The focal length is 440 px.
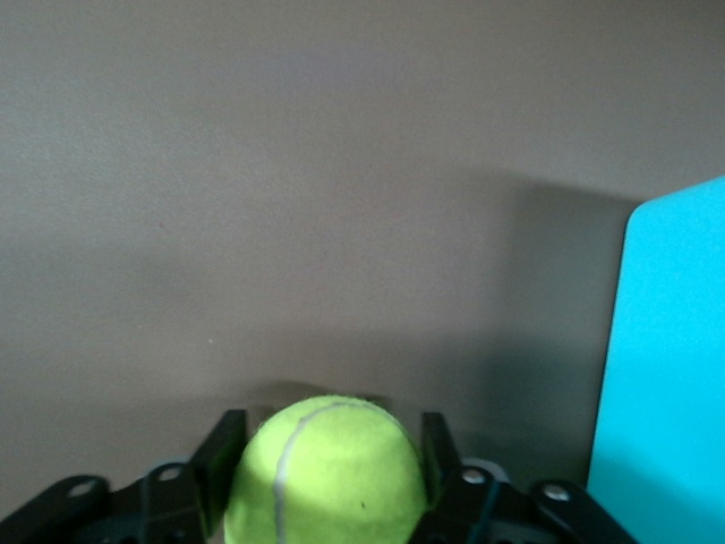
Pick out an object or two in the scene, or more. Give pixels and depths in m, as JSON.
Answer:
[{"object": "tennis ball", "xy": [326, 470], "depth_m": 0.122}]

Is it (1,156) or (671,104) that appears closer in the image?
(1,156)

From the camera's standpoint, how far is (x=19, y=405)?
0.156m

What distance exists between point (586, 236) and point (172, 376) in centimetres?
17.4

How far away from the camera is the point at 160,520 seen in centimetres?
9.1

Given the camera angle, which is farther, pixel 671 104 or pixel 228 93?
pixel 671 104

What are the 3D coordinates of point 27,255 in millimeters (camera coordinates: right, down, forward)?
(-122, -7, 156)

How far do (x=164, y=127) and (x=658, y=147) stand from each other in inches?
7.94

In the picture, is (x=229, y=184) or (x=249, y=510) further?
(x=229, y=184)

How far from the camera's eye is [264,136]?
0.166 meters

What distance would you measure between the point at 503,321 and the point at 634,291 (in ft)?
0.172

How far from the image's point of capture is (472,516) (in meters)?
0.095

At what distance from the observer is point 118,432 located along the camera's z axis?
0.161 meters

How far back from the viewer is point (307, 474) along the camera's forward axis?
12.2 cm

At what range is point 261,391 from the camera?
0.547 feet

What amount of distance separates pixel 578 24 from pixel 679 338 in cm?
13.2

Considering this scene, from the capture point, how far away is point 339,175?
0.557ft

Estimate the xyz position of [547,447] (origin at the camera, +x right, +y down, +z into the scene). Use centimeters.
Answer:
(7.6, 7.2, 18.1)
